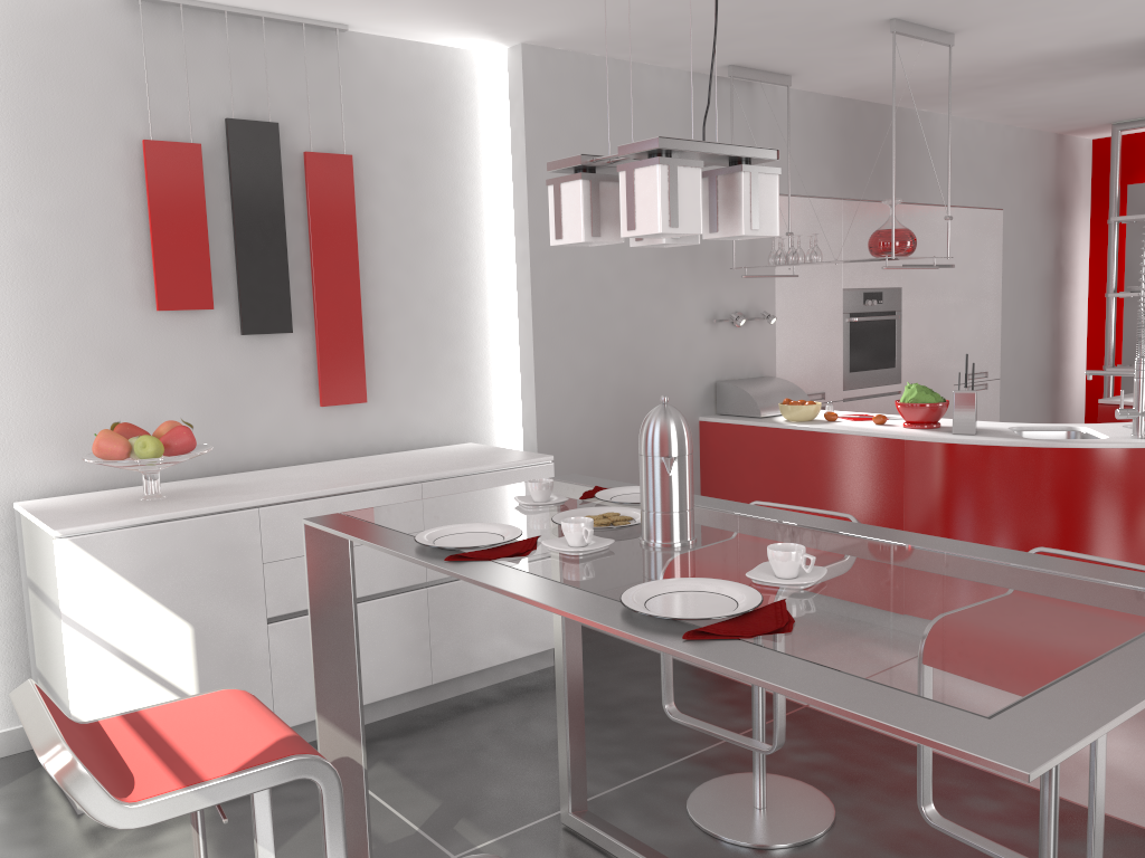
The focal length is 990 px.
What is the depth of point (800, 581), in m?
1.630
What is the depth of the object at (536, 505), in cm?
235.1
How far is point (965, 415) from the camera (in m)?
4.125
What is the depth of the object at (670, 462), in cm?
193.5
